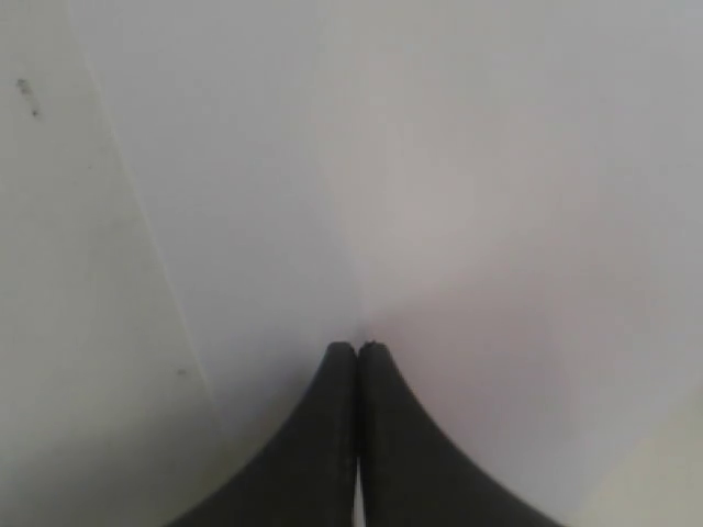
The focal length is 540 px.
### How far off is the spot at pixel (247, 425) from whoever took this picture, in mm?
118 millimeters.

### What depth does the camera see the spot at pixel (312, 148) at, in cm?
13.3 centimeters.

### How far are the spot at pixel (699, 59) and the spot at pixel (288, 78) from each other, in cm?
20.3 centimeters.

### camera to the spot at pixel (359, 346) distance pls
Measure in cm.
13.4 centimeters.

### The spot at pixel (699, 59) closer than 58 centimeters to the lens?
Yes.

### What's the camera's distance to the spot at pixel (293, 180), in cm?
12.9 centimeters.

